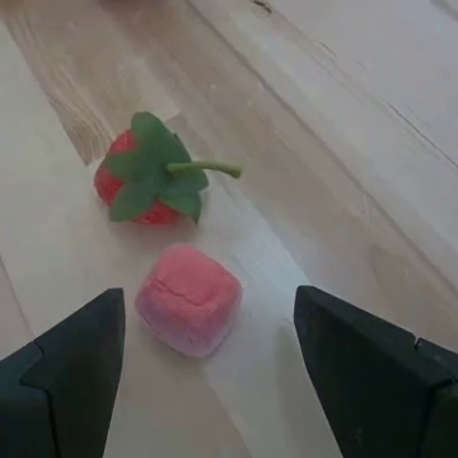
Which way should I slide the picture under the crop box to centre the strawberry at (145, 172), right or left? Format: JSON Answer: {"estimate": "right"}
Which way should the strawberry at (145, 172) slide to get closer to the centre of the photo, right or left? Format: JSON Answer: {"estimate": "right"}
